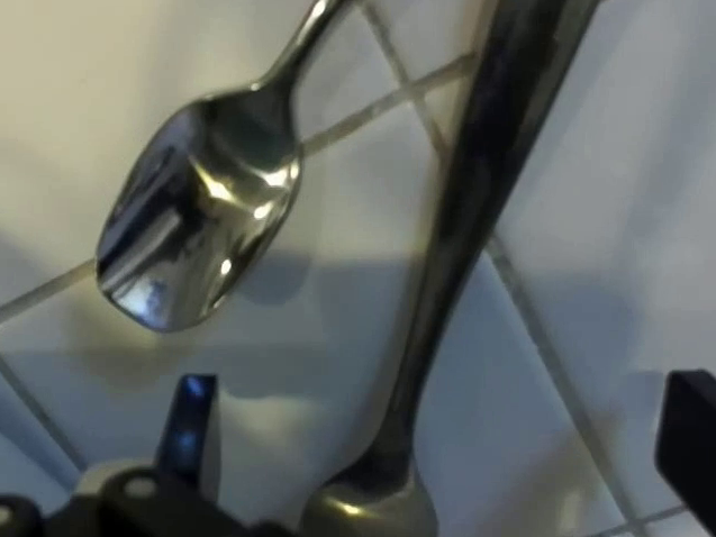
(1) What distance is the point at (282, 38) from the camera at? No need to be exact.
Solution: 15 centimeters
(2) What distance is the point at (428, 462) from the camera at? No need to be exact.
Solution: 19 centimeters
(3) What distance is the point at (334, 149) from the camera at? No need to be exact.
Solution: 16 centimeters
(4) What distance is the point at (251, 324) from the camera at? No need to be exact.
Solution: 18 centimeters
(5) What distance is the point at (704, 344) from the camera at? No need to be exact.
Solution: 18 centimeters
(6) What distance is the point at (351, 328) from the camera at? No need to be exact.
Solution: 18 centimeters
